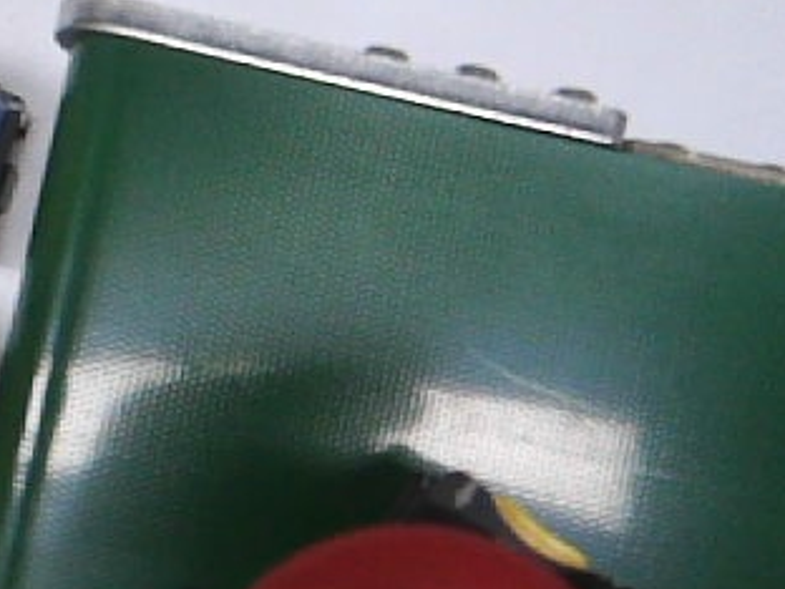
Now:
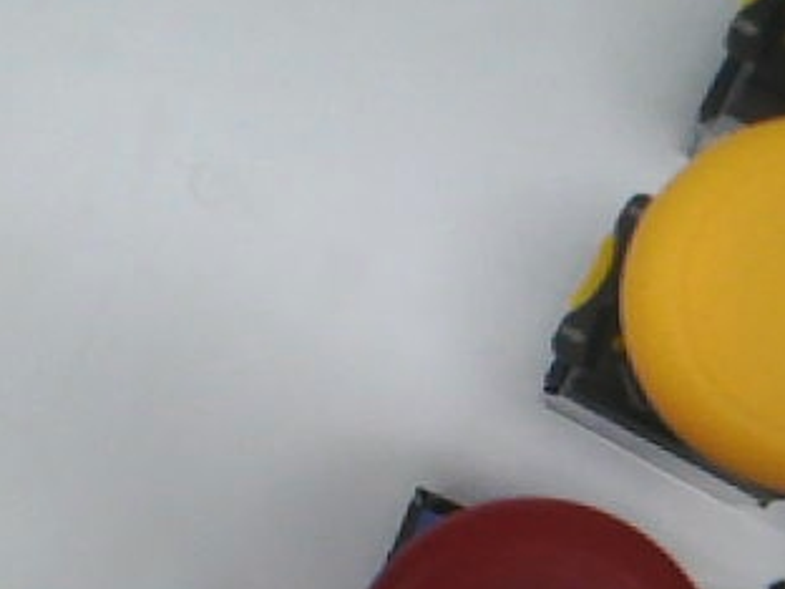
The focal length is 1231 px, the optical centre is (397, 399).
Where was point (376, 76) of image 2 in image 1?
out of view
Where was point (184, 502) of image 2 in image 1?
out of view
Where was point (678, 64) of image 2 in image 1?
out of view
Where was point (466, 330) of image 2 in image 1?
out of view
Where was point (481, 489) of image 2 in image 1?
out of view
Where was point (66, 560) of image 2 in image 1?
out of view
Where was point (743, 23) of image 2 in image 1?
out of view
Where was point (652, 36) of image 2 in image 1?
out of view
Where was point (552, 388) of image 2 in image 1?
out of view
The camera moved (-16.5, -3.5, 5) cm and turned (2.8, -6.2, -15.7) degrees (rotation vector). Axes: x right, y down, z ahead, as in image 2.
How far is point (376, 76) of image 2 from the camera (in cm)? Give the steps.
In image 1: out of view, so can't triangulate
Depth ≈ 20.2 cm
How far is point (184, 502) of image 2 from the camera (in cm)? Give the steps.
In image 1: out of view, so can't triangulate
Depth ≈ 19.7 cm
